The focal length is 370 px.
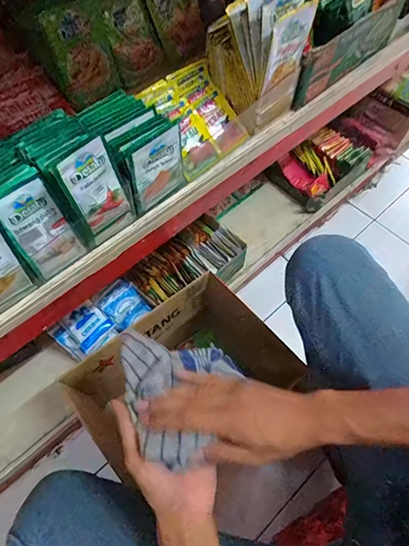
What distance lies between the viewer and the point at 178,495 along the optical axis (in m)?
0.34

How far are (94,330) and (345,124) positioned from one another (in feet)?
2.97

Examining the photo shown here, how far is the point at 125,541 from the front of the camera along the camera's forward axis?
14.86 inches

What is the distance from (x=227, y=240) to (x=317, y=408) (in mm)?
523

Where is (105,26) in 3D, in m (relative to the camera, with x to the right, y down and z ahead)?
(-0.147, -0.362, 0.548)

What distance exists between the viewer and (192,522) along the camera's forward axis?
336 mm

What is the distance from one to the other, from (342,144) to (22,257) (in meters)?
0.92

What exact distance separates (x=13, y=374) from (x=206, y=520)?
2.050ft

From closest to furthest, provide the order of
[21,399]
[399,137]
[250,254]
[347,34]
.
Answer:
[347,34]
[21,399]
[250,254]
[399,137]

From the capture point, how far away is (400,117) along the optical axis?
1.04 meters

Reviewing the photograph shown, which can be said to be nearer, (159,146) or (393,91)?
(159,146)

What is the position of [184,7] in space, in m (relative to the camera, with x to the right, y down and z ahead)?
(-0.034, -0.433, 0.611)

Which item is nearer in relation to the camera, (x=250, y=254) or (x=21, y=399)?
(x=21, y=399)

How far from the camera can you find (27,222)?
386mm

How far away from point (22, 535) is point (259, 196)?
86.3cm

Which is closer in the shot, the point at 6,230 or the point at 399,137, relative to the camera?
the point at 6,230

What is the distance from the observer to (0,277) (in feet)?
1.19

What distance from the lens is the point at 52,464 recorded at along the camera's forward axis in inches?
29.43

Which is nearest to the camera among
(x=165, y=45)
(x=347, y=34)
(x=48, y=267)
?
(x=48, y=267)

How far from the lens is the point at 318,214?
995 millimetres

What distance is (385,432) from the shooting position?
356 mm

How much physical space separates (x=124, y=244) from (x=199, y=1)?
1.509 feet

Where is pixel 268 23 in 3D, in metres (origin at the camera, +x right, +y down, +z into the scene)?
(0.073, -0.285, 0.430)
